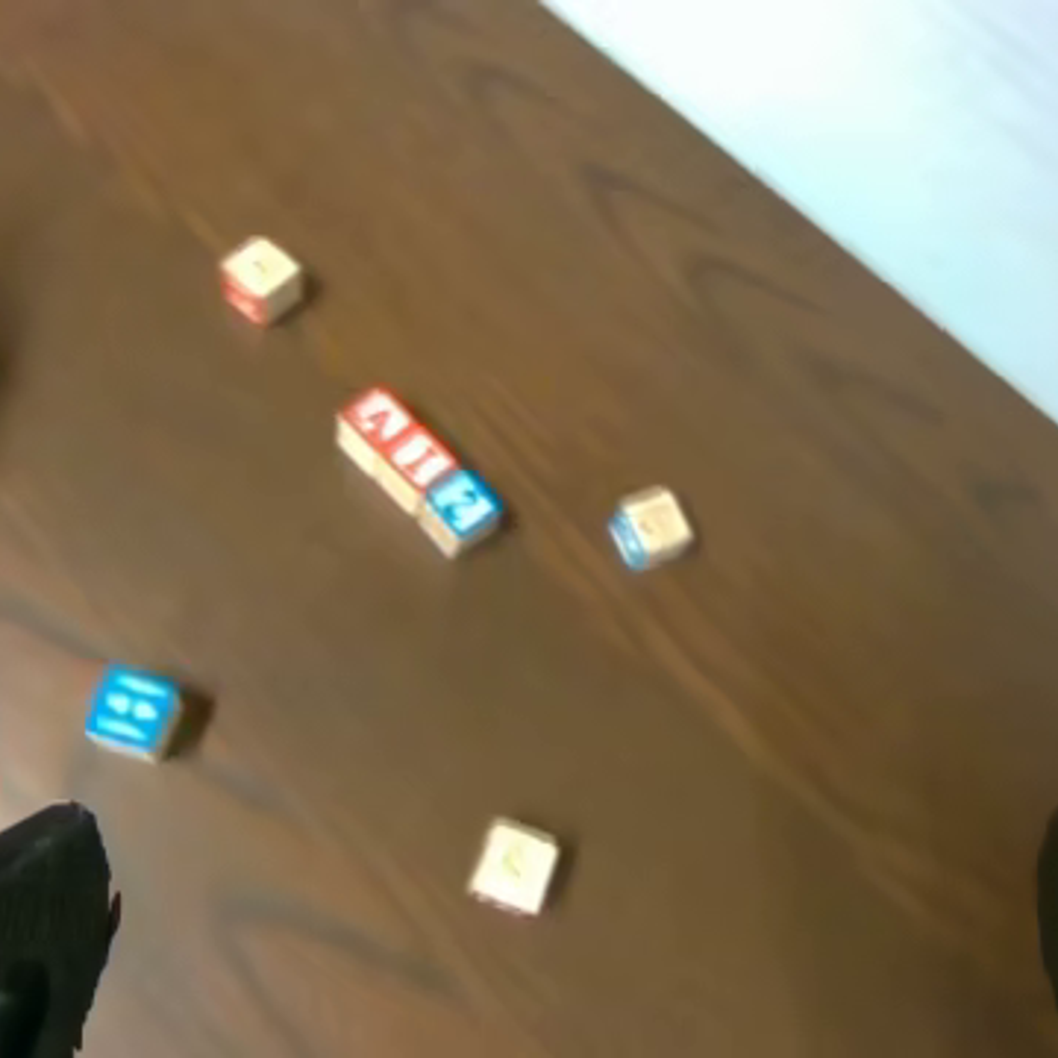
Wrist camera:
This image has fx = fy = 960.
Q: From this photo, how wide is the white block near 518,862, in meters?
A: Around 0.032 m
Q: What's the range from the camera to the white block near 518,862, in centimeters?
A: Around 42.8 cm
